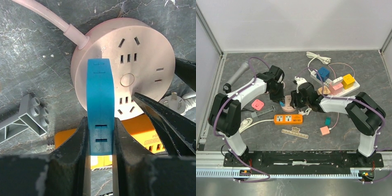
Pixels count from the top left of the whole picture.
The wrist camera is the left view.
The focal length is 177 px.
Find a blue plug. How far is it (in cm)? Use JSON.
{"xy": [99, 98], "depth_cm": 10.1}
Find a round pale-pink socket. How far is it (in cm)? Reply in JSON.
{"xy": [132, 53], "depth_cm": 15.3}
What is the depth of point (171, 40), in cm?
18.8
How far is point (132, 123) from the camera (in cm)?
22.6
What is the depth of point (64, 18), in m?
0.149
